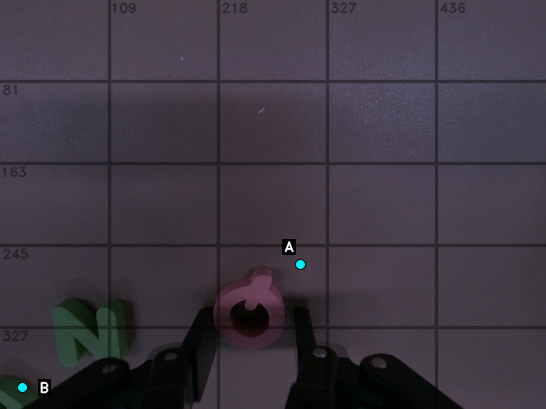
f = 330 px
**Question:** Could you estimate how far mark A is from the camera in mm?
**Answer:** 148mm.

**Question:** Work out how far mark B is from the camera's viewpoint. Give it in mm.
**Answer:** 164mm.

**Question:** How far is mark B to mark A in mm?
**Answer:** 153mm.

